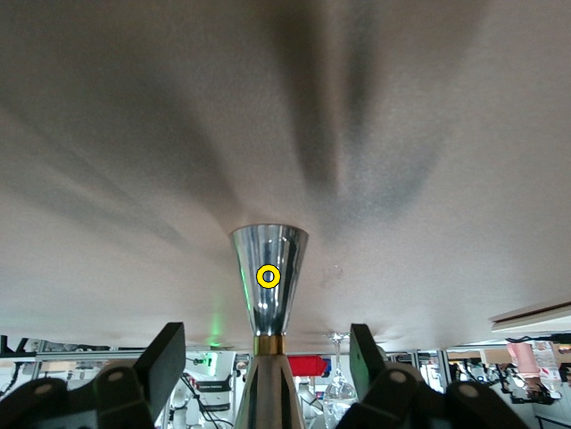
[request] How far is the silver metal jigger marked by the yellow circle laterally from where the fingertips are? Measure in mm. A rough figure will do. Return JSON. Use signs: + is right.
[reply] {"right_mm": 1}
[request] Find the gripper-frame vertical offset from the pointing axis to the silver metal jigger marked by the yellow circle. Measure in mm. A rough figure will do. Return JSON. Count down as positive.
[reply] {"down_mm": -35}
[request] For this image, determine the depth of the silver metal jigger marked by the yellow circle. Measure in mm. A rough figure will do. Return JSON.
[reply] {"estimate_mm": 164}
